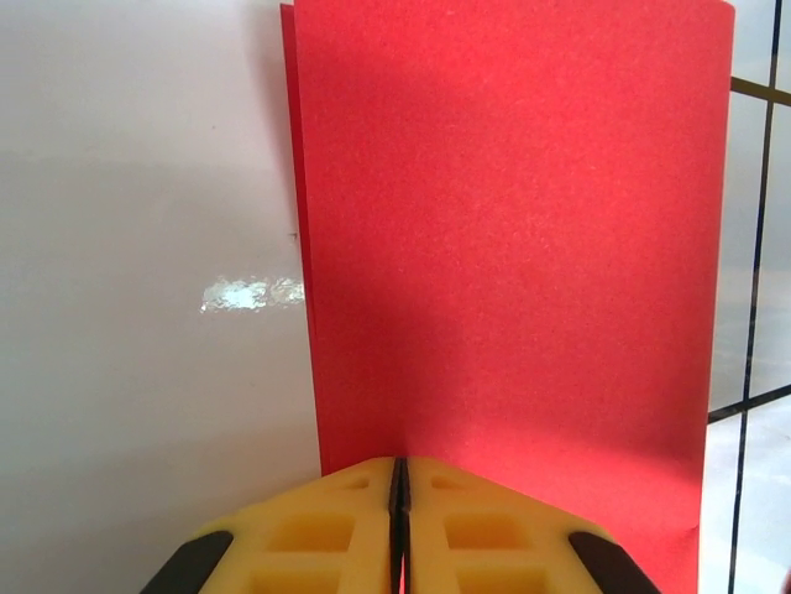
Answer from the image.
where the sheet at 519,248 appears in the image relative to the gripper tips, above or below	Above
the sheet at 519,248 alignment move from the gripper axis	Right 2 centimetres, up 4 centimetres
